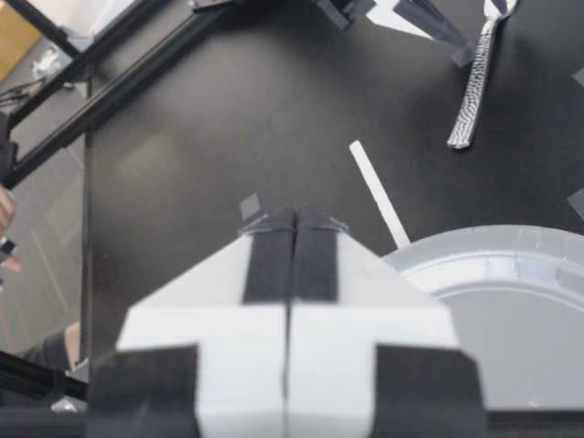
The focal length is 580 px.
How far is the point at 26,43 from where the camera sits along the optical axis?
4.325 meters

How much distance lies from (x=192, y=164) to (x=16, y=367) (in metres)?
0.251

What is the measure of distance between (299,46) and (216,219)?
0.208 m

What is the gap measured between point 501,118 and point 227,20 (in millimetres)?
438

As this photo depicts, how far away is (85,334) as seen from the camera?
1.849 ft

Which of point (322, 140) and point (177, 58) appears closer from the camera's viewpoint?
point (322, 140)

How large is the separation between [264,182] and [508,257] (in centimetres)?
24.4

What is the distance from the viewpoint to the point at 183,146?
630 millimetres

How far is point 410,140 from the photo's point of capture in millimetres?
439

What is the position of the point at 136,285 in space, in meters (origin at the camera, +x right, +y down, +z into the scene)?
(-0.144, 0.055, 0.548)

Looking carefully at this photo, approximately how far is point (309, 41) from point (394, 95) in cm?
15.7

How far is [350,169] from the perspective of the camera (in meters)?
0.461

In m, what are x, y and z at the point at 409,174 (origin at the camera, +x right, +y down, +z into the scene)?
(0.087, -0.038, 0.422)

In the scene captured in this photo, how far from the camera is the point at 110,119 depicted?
77.9 centimetres

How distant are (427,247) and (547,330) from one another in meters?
0.086

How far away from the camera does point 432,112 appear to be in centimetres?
44.1

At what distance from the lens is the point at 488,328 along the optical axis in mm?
322

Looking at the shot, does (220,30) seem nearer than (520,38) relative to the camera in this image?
No

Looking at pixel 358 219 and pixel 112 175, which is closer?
pixel 358 219

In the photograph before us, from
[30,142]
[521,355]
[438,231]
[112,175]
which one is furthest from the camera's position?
[30,142]

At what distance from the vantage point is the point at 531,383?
0.966 ft

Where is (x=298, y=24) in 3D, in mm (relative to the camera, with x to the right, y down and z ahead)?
(11, -218, 623)

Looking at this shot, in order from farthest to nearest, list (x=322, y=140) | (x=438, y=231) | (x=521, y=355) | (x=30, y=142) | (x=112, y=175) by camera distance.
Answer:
(x=30, y=142) > (x=112, y=175) > (x=322, y=140) > (x=438, y=231) > (x=521, y=355)
